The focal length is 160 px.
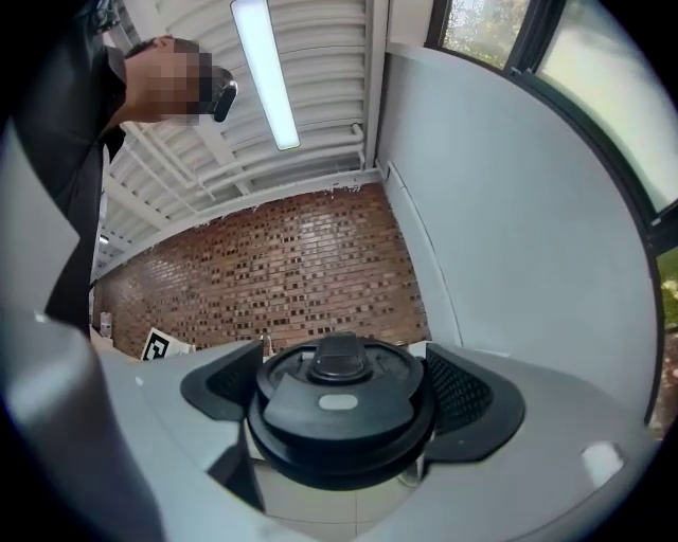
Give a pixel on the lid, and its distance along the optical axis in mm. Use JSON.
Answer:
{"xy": [340, 408], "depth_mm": 47}

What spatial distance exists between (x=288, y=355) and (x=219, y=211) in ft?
7.642

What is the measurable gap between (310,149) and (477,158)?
151.8 cm

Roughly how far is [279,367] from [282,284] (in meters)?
1.431

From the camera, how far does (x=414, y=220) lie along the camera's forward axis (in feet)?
3.958

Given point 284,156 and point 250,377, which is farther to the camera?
point 284,156

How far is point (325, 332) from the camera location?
49.73 inches

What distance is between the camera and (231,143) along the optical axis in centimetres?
128.5

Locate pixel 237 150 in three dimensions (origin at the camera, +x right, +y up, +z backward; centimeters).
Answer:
(-120.2, 130.5, -139.2)

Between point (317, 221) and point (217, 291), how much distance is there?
1.279 metres

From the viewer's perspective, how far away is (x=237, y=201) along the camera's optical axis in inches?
63.72

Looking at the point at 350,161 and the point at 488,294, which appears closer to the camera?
the point at 488,294

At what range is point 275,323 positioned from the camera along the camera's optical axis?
4.259 ft

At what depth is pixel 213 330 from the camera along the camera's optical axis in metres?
1.279

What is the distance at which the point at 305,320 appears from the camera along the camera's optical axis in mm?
1299

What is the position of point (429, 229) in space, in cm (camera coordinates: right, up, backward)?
(60.2, 25.5, -103.3)

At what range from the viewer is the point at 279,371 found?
0.077 metres

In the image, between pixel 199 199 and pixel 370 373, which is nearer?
pixel 370 373
